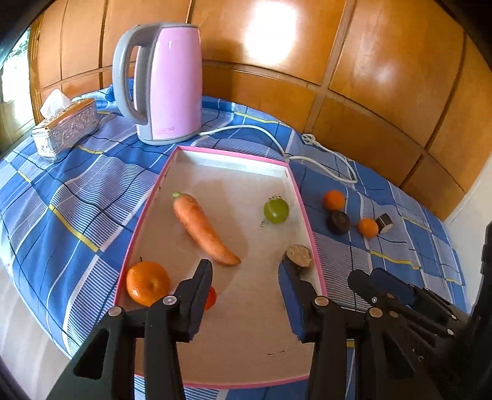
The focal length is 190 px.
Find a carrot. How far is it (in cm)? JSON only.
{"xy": [200, 228], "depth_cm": 18.7}
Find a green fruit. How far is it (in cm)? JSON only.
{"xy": [276, 210], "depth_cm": 22.8}
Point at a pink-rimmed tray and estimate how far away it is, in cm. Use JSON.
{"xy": [266, 318], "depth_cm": 16.2}
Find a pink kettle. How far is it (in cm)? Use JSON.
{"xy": [166, 83], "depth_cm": 23.9}
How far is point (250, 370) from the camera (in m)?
0.124
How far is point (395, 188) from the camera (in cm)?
43.2
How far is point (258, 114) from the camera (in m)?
0.441
